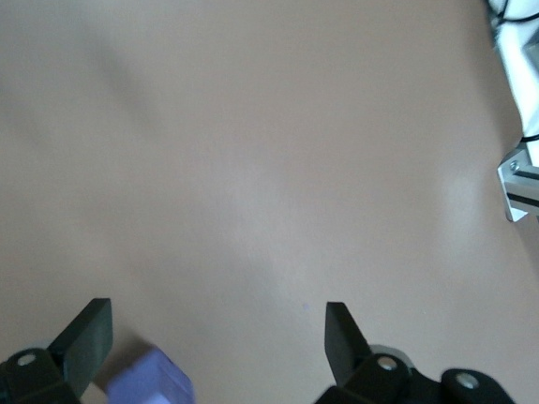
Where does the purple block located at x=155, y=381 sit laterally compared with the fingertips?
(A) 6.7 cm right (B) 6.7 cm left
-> (B)
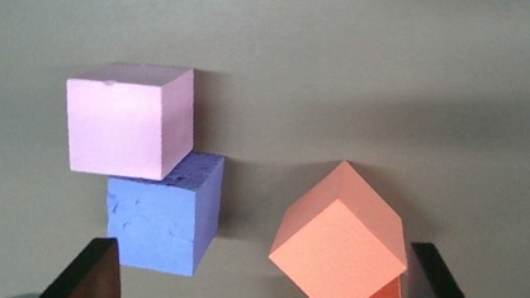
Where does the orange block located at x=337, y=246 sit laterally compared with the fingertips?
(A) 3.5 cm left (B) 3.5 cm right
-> (B)
